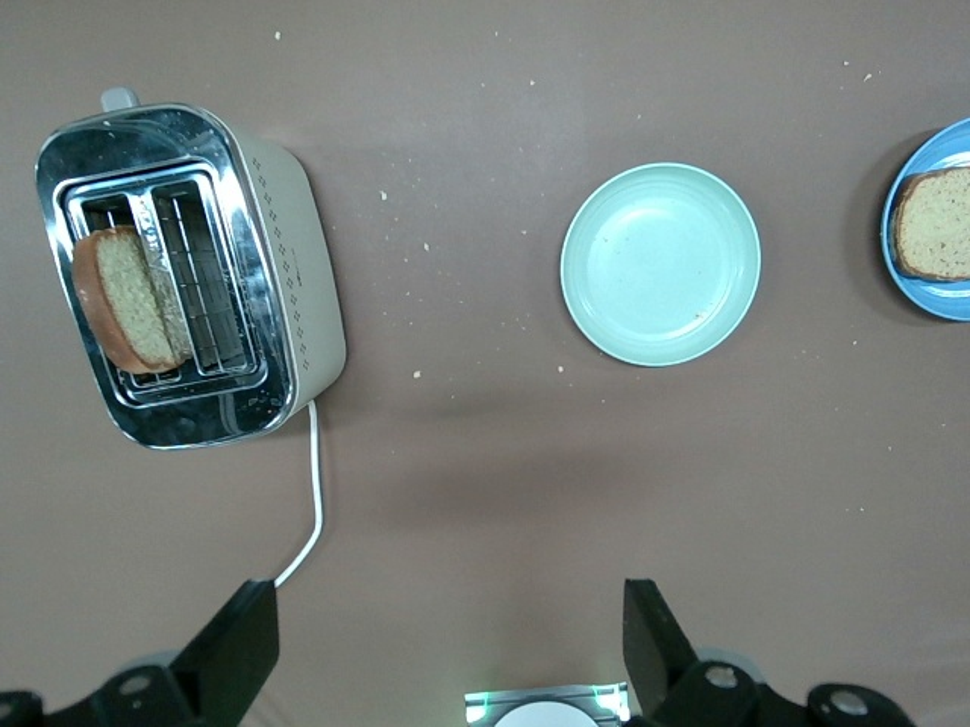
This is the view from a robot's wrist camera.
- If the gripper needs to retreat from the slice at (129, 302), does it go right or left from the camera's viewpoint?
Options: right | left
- right
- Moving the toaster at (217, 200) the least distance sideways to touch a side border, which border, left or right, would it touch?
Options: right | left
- left
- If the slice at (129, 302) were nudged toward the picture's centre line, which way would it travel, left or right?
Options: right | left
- right
